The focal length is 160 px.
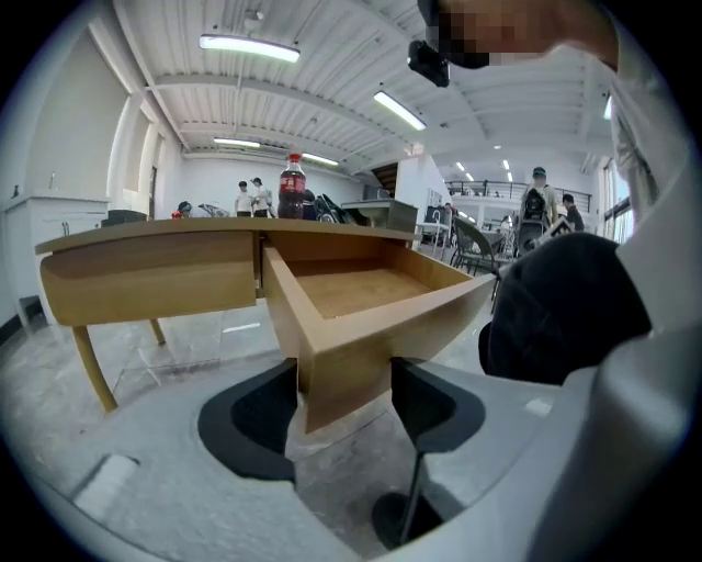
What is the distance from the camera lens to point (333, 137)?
142.14 inches

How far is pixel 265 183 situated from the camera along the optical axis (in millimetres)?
4558

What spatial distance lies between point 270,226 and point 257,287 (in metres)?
0.108

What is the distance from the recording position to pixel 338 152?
4.287 m

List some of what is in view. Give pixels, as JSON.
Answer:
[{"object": "drawer", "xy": [329, 362]}]

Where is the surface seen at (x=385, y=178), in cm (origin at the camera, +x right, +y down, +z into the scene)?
(139.5, -368.6, 539.6)

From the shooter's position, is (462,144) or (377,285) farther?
(462,144)

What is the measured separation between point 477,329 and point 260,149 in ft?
20.290

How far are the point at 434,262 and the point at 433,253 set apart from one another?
3.704m

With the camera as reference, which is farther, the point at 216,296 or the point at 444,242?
the point at 444,242

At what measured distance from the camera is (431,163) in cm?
385.3

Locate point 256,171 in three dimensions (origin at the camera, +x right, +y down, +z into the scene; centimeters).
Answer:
(-285.4, -339.2, 427.9)

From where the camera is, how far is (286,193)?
32.9cm

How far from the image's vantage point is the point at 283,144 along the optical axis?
12.666 feet

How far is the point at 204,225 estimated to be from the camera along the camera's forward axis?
14.9 cm

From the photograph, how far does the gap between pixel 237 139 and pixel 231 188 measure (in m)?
1.509

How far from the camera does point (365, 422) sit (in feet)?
1.141

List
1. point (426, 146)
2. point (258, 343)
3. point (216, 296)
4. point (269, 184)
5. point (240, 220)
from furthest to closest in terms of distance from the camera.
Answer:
1. point (269, 184)
2. point (426, 146)
3. point (258, 343)
4. point (216, 296)
5. point (240, 220)
